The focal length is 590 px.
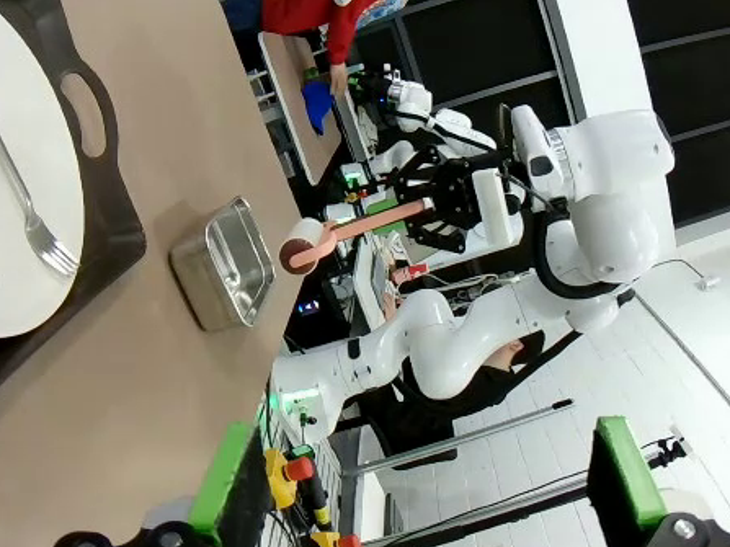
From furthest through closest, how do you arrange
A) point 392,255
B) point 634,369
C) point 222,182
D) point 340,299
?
point 634,369 → point 392,255 → point 340,299 → point 222,182

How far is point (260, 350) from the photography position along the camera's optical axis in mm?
809

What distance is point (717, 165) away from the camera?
462.5cm

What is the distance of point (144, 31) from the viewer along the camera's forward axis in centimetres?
70.9

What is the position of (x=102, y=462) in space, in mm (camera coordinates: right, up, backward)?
(-202, -142, -407)

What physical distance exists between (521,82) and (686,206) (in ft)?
6.271

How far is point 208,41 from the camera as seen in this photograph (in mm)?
976

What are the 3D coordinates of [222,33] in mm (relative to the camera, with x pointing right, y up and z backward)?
(-283, 462, -1070)

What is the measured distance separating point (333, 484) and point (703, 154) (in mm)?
4724

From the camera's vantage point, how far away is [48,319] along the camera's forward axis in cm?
36.8

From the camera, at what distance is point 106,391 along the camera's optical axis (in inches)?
17.65

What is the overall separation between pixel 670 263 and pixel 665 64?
172.5 cm

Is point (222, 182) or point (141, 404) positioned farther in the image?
point (222, 182)

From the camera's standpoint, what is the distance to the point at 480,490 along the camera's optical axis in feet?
10.861

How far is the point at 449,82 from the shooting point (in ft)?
14.818

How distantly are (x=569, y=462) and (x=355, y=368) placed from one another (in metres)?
2.546

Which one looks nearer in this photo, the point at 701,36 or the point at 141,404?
the point at 141,404
